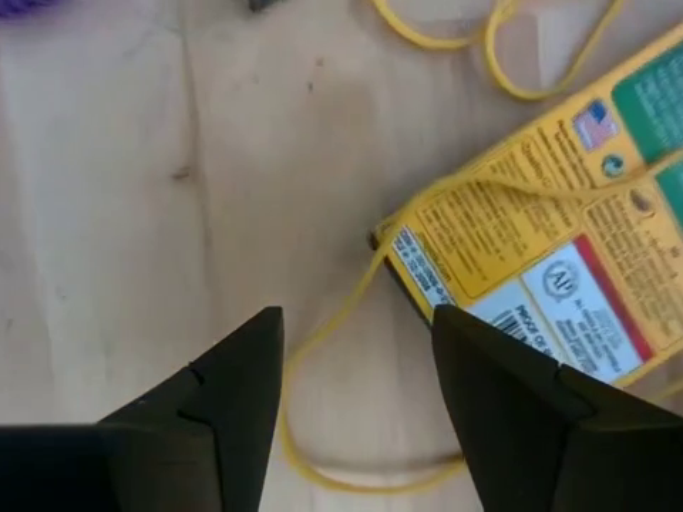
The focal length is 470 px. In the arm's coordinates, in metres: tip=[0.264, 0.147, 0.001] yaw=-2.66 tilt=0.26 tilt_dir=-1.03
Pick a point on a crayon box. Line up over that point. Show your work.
Crayon box: pixel (584, 242)
Where the gripper would land: (365, 319)
Error right in the picture: about 0.053 m
Error up in the picture: about 0.021 m
Picture right, in the arm's axes = (cos(yaw), sin(yaw)) = (cos(-2.66), sin(-2.66)) = (-0.886, -0.463)
Picture up, in the arm's axes = (-sin(yaw), cos(yaw)) = (0.463, -0.886)
Move = error right * picture right + error up * picture up = 0.053 * (-0.886, -0.463) + 0.021 * (0.463, -0.886) = (-0.037, -0.043) m
New position = tip + move = (0.264, 0.147) + (-0.037, -0.043) = (0.227, 0.104) m
Length of the move = sqrt((-0.037)^2 + (-0.043)^2) = 0.057 m
Lined up to begin with (within 0.02 m)? 0.057 >= 0.02, so no
